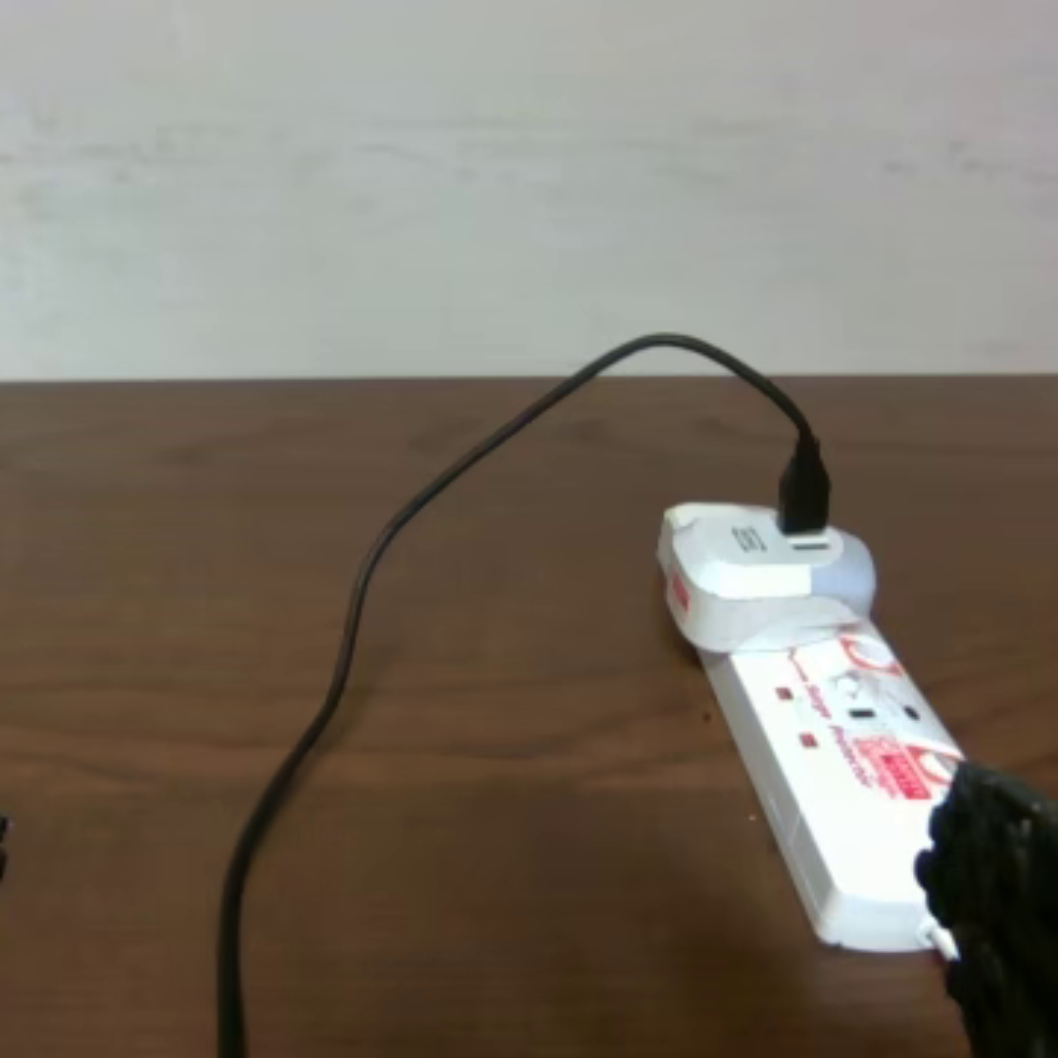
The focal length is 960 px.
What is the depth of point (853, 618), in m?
0.337
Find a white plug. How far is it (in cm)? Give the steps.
Location: (844, 745)
Edge pixels: (735, 506), (928, 932)
Span in the image = √((928 - 735)² + (932 - 506)²) = 468 px
Real span ≈ 15.3 cm
Distance from the camera = focal length × real span / span in the image = 960 × 15.3 / 468 = 31.4 cm
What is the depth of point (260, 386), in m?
0.614
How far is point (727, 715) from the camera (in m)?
0.345
